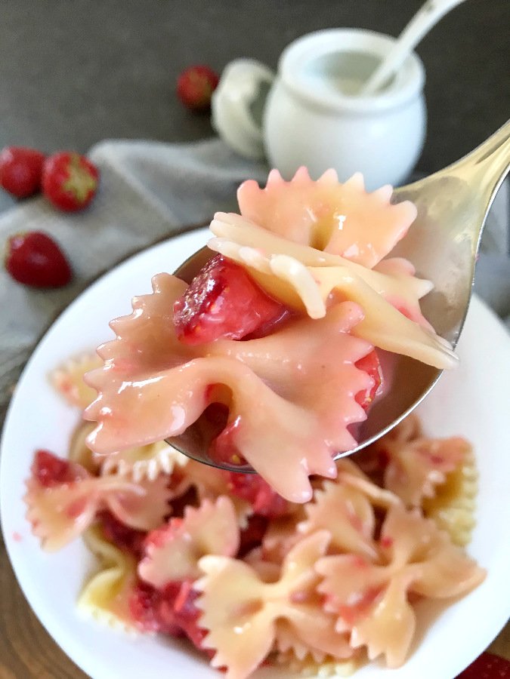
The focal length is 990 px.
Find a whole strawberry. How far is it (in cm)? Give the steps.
Pixel: (36, 260)
Edges: (7, 243), (69, 280)
Size in the image = sqrt((69 - 7)^2 + (280 - 243)^2) = 72 px
Actual size: about 3.3 cm
Distance = focal length * actual size / size in the image = 990 * 3.3 / 72 = 45.4 cm
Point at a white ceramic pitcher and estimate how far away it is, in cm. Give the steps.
Pixel: (326, 109)
Edges: (214, 99), (425, 116)
Size in the image = sqrt((425 - 214)^2 + (116 - 99)^2) = 212 px
Actual size: about 9.3 cm
Distance = focal length * actual size / size in the image = 990 * 9.3 / 212 = 43.4 cm
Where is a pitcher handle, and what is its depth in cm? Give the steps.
Pixel: (242, 105)
Edges: (239, 153), (244, 59)
Size in the image = sqrt((244 - 239)^2 + (153 - 59)^2) = 94 px
Actual size: about 4.6 cm
Distance = focal length * actual size / size in the image = 990 * 4.6 / 94 = 48.4 cm
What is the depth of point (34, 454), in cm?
37.0
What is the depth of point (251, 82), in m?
0.474
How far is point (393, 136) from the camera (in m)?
0.425
